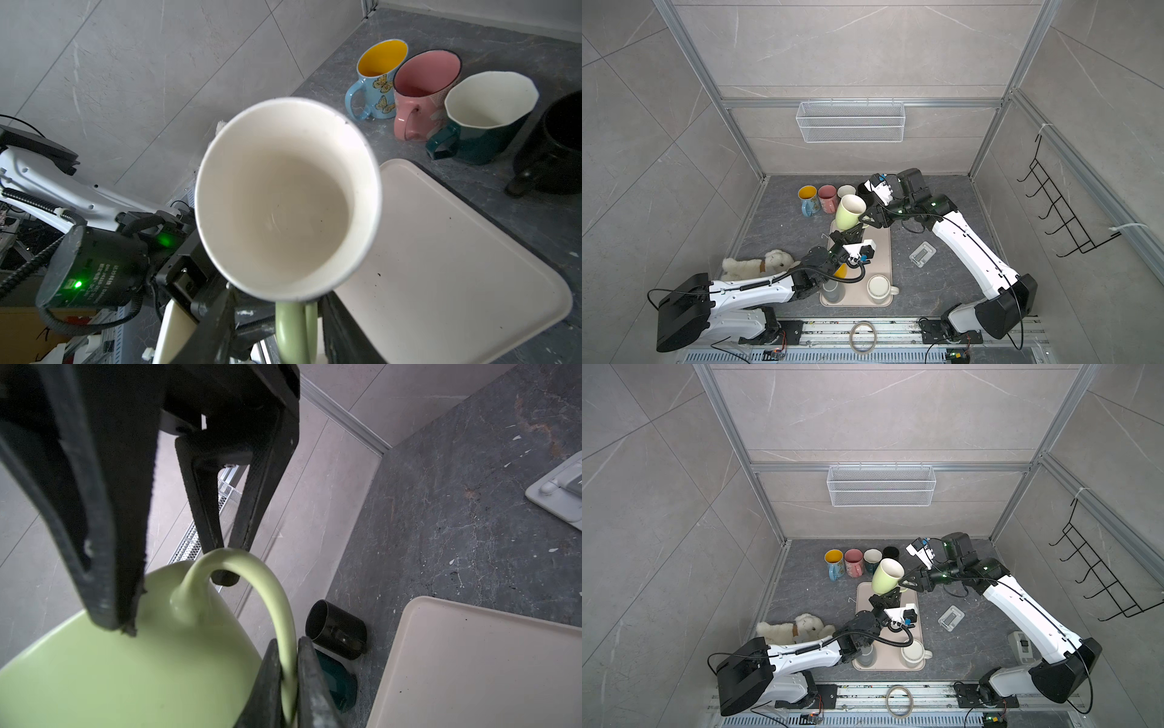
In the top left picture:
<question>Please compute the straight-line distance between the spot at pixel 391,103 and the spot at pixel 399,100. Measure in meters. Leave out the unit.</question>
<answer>0.080</answer>
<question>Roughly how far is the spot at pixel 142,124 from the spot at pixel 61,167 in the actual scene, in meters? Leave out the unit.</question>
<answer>0.374</answer>
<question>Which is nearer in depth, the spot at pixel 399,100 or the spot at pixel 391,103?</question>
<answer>spot at pixel 399,100</answer>
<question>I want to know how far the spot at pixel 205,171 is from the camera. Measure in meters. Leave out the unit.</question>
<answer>0.096</answer>
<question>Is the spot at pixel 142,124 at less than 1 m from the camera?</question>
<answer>Yes</answer>
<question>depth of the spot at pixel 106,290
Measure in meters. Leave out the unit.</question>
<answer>0.171</answer>
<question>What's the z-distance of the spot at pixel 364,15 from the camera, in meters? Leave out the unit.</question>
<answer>0.671</answer>
